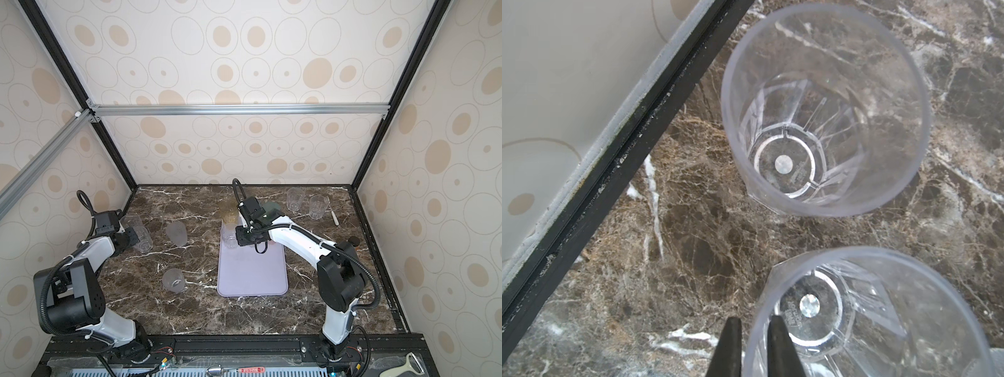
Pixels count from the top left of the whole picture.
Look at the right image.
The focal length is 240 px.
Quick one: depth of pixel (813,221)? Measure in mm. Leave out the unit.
178
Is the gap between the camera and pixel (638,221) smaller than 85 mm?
no
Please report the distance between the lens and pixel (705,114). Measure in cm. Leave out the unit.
18.5
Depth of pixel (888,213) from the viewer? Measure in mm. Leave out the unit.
183
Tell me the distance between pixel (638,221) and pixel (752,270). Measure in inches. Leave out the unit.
3.4
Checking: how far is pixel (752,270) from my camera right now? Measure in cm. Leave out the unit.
16.8
